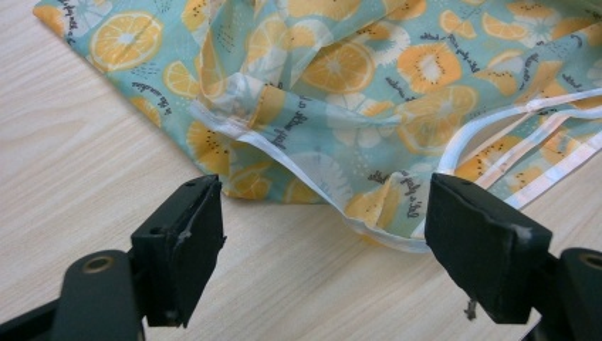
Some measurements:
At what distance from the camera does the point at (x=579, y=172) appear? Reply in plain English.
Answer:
Roughly 17.9 centimeters from the viewpoint.
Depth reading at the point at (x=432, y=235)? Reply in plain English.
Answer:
9.5 centimeters or so.
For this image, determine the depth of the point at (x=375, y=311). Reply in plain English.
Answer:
It's about 15.4 centimeters away.
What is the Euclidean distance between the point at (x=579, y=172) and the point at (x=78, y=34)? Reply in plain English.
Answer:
About 33.1 centimeters apart.
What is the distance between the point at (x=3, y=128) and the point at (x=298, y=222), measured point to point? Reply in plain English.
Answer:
About 18.9 centimeters, straight-line.
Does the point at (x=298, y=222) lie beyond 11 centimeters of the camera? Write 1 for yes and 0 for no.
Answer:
1
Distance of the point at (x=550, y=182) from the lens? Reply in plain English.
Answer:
Around 17.5 centimeters.
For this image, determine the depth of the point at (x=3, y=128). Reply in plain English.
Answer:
Estimated at 18.7 centimeters.
